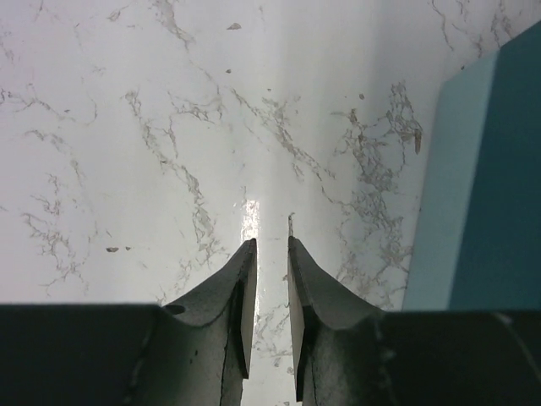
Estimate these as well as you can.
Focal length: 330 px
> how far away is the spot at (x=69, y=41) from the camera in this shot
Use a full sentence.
The camera is separated from the spot at (x=69, y=41) by 303 mm.
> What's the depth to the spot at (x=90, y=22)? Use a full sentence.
Measured from the camera, the spot at (x=90, y=22) is 299 mm away.
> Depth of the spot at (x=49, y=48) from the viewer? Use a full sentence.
In this image, the depth of the spot at (x=49, y=48) is roughly 305 mm.
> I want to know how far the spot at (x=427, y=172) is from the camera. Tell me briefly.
The spot at (x=427, y=172) is at a depth of 283 mm.
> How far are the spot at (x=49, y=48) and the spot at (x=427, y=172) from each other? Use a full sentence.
As the crow flies, the spot at (x=49, y=48) to the spot at (x=427, y=172) is 361 mm.
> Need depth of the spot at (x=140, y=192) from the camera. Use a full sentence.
In camera coordinates, the spot at (x=140, y=192) has a depth of 311 mm.
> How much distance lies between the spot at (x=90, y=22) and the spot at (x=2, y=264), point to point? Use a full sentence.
The spot at (x=90, y=22) and the spot at (x=2, y=264) are 253 mm apart.
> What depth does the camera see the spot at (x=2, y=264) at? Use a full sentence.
The photo places the spot at (x=2, y=264) at a depth of 333 mm.
